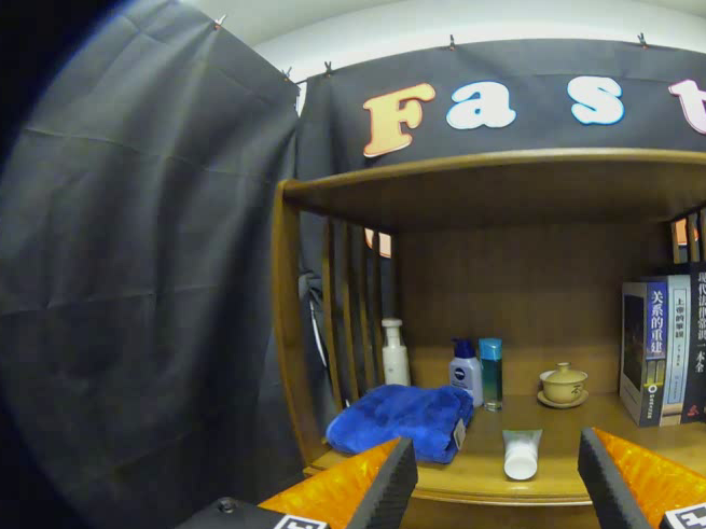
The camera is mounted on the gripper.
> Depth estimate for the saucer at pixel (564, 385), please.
48.4 centimeters.
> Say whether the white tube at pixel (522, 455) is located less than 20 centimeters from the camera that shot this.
Nope.
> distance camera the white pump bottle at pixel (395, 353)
62.5 centimeters.
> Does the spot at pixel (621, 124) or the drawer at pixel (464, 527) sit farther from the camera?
The spot at pixel (621, 124).
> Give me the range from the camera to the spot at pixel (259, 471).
105.0 centimeters.
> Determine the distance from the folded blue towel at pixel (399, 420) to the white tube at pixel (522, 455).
17.6 centimeters.
